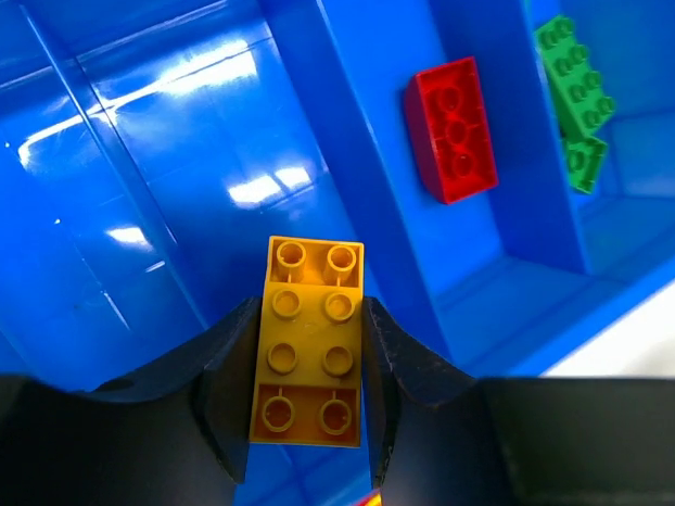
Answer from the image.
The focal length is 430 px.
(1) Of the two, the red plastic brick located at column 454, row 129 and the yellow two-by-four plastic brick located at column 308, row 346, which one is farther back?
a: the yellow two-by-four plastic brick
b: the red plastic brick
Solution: b
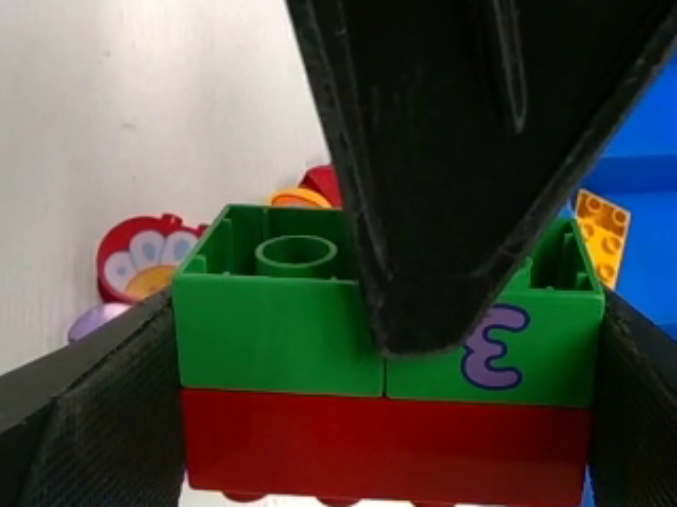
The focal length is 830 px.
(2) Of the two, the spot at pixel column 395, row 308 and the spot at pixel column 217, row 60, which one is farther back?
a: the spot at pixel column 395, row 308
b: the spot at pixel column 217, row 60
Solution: b
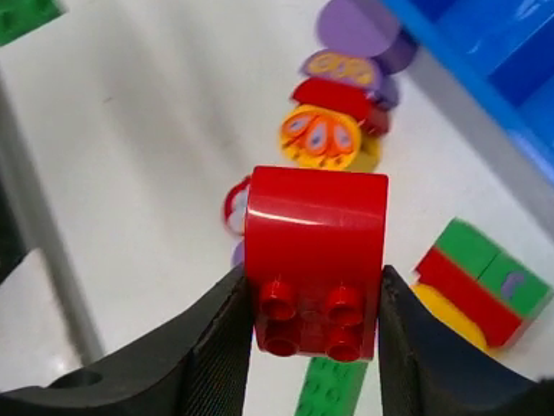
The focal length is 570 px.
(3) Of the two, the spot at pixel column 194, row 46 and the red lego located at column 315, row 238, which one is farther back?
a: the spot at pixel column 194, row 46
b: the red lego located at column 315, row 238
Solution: a
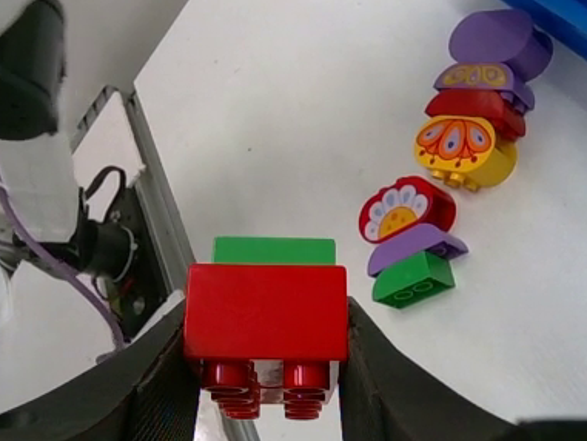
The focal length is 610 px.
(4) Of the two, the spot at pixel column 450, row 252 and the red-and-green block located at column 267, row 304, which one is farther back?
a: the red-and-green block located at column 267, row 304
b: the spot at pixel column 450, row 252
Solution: b
